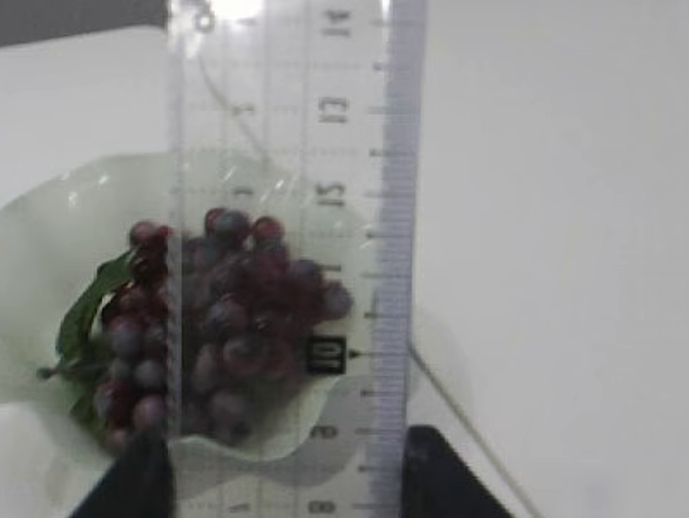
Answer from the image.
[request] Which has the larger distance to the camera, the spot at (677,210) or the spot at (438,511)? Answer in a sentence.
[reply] Ranking the spot at (677,210) and the spot at (438,511) by depth, the farther comes out as the spot at (677,210).
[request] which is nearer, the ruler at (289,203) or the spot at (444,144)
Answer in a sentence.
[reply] Checking the ruler at (289,203) against the spot at (444,144), the one with less depth is the ruler at (289,203).
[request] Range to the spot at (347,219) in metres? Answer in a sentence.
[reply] Looking through the camera, the spot at (347,219) is about 0.107 metres away.
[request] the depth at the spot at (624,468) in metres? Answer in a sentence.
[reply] The camera is separated from the spot at (624,468) by 0.418 metres.
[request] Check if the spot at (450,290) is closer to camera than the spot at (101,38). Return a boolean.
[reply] True
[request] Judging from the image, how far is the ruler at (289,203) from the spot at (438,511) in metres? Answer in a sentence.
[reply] The Euclidean distance from the ruler at (289,203) to the spot at (438,511) measures 0.040 metres.
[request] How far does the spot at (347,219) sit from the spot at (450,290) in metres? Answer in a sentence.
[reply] The direct distance between the spot at (450,290) and the spot at (347,219) works out to 0.403 metres.
